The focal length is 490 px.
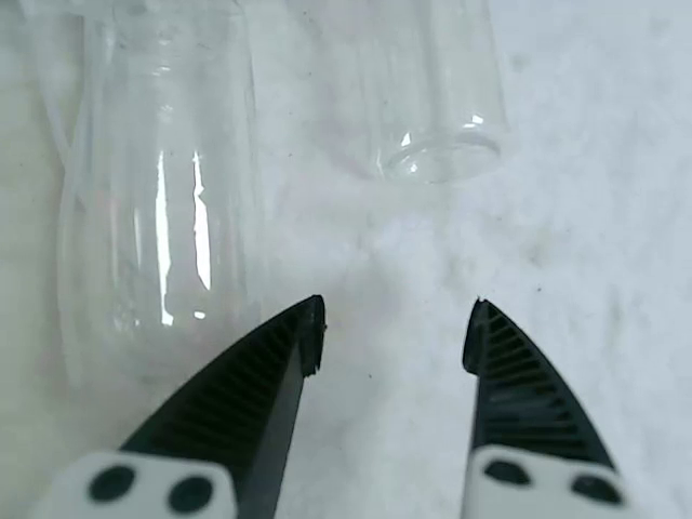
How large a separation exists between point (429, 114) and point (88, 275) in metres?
0.126

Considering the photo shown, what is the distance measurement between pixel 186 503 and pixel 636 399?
0.520 feet

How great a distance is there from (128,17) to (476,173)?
0.131 meters

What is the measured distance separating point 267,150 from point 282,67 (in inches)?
1.30

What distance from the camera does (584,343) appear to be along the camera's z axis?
171mm

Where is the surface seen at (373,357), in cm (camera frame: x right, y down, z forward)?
(0.6, 3.1, 15.7)

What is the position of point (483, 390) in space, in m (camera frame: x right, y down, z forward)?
(0.026, 0.027, 0.100)

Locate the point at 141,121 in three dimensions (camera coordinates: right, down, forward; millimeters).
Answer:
(-69, -44, 157)

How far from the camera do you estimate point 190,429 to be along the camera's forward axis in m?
0.086

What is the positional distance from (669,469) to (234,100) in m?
0.195

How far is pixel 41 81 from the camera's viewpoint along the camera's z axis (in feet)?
0.513

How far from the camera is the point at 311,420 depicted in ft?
0.484

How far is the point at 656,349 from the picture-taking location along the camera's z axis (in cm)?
17.6

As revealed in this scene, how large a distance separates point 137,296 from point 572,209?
0.505 feet

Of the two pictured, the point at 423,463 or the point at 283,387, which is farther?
the point at 423,463

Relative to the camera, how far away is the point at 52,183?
150mm

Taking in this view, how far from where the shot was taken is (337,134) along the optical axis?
0.173 m

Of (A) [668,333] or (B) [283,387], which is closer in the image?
(B) [283,387]

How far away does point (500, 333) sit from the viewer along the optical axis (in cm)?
12.1

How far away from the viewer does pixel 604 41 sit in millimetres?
207
